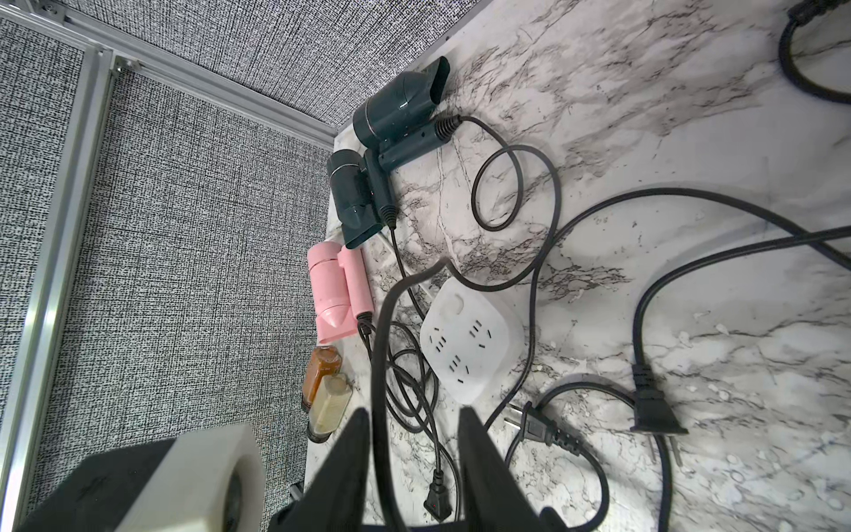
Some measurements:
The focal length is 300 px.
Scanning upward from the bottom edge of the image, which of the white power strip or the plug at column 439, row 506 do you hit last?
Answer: the white power strip
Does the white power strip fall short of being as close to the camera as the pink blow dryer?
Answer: no
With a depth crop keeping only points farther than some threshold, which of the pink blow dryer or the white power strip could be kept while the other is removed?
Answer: the pink blow dryer
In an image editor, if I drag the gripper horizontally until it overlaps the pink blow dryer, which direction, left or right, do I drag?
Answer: left
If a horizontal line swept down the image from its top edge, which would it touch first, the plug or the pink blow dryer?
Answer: the pink blow dryer
